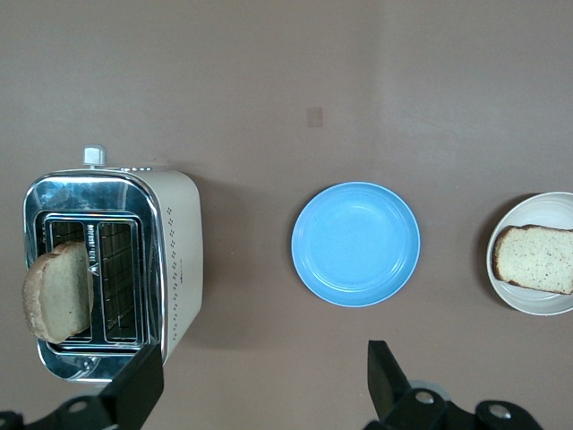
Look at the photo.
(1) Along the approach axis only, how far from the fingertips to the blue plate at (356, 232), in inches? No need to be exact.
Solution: 15 inches
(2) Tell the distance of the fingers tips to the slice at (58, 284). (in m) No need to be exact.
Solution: 0.31 metres
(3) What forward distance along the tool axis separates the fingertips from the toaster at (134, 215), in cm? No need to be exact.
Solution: 21 centimetres
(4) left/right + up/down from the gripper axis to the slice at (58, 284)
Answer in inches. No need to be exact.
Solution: 9 inches to the left / 1 inch down
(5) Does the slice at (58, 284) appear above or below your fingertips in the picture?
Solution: above
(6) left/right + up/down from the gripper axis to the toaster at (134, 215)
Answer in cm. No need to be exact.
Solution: 15 centimetres to the left / 5 centimetres up
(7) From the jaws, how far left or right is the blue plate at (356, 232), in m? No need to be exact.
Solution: 0.12 metres to the right
